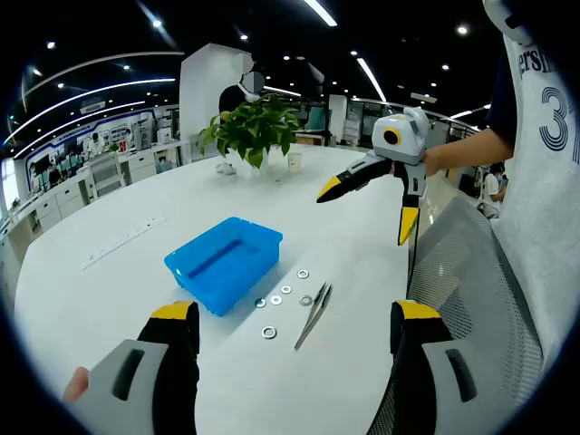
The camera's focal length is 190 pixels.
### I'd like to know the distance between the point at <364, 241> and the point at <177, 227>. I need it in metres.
About 0.354 metres

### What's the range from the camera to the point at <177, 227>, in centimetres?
About 32.5 centimetres

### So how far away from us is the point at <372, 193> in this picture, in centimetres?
About 48.9 centimetres

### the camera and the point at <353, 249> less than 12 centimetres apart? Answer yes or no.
No

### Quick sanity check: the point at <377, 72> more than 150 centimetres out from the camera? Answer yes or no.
Yes

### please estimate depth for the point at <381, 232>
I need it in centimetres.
About 34.3 centimetres

